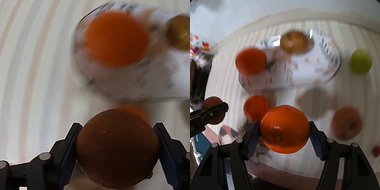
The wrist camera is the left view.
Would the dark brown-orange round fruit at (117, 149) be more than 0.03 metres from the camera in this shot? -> yes
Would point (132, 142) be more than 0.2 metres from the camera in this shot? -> no
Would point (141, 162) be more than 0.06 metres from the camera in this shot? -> yes
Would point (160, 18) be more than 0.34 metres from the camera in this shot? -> no
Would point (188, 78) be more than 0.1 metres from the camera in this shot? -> yes
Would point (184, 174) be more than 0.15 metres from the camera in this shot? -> no
